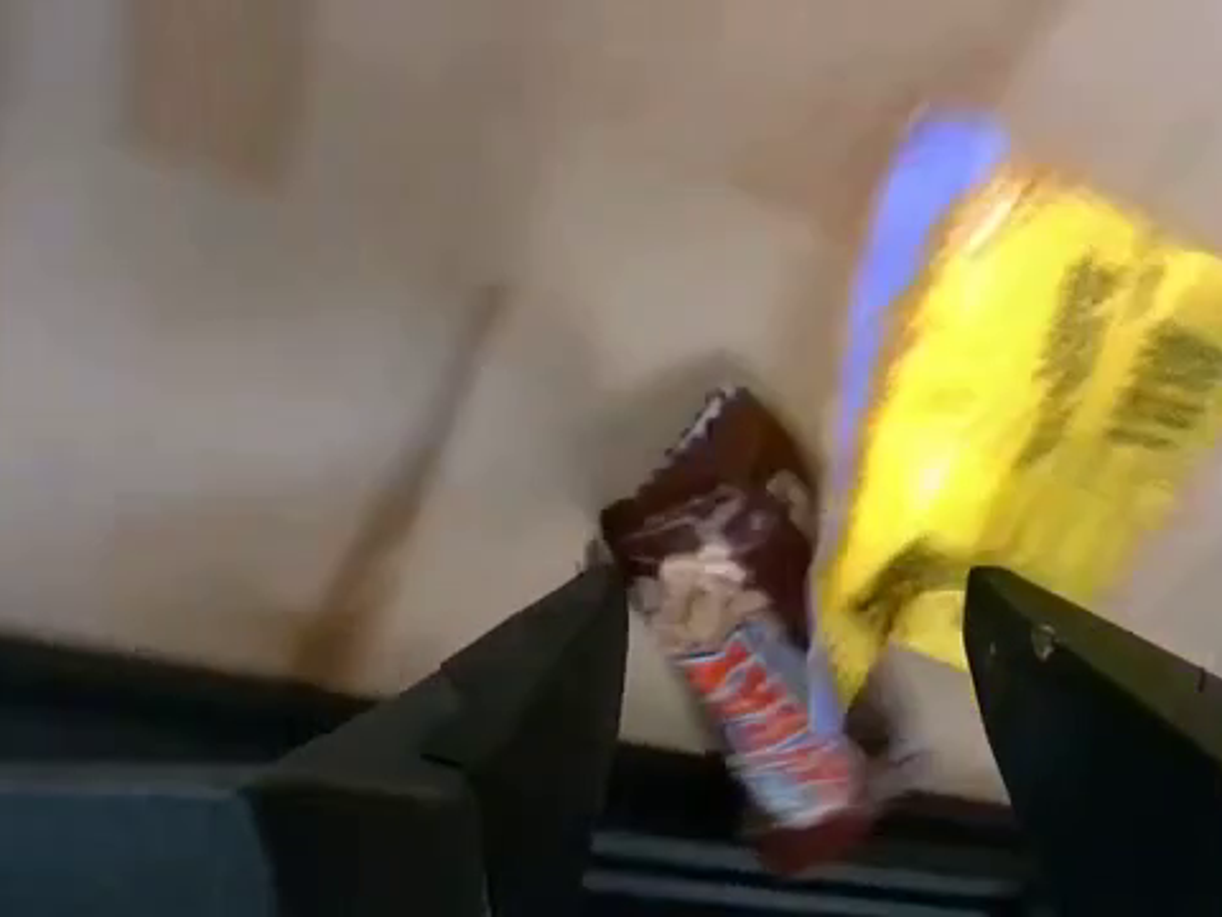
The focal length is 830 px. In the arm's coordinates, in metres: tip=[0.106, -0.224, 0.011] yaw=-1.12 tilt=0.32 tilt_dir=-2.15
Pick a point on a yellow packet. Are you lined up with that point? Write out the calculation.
Yellow packet: pixel (1047, 406)
Spot straight below the gripper: (794, 572)
Error right in the image: about 0.031 m
Error up in the image: about 0.025 m
Image right, in the arm's axes = (cos(yaw), sin(yaw)) = (cos(-1.12), sin(-1.12)) = (0.436, -0.900)
Image up, in the arm's axes = (-sin(yaw), cos(yaw)) = (0.900, 0.436)
Move = error right * image right + error up * image up = 0.031 * (0.436, -0.900) + 0.025 * (0.900, 0.436) = (0.036, -0.017) m
Goal = tip + move = (0.106, -0.224) + (0.036, -0.017) = (0.142, -0.241) m
Distance to move = sqrt(0.036^2 + (-0.017)^2) = 0.040 m
Lined up (within 0.02 m)? 0.040 >= 0.02, so no
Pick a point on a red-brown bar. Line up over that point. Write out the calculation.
Red-brown bar: pixel (739, 635)
Spot straight below the gripper: (794, 572)
Error right in the image: about -0.007 m
Error up in the image: about -0.011 m
Image right, in the arm's axes = (cos(yaw), sin(yaw)) = (cos(-1.12), sin(-1.12)) = (0.436, -0.900)
Image up, in the arm's axes = (-sin(yaw), cos(yaw)) = (0.900, 0.436)
Move = error right * image right + error up * image up = -0.007 * (0.436, -0.900) + (-0.011) * (0.900, 0.436) = (-0.013, 0.002) m
Goal = tip + move = (0.106, -0.224) + (-0.013, 0.002) = (0.093, -0.222) m
Distance to move = sqrt((-0.013)^2 + 0.002^2) = 0.013 m
Already lined up (within 0.02 m)? 0.013 < 0.02, so yes
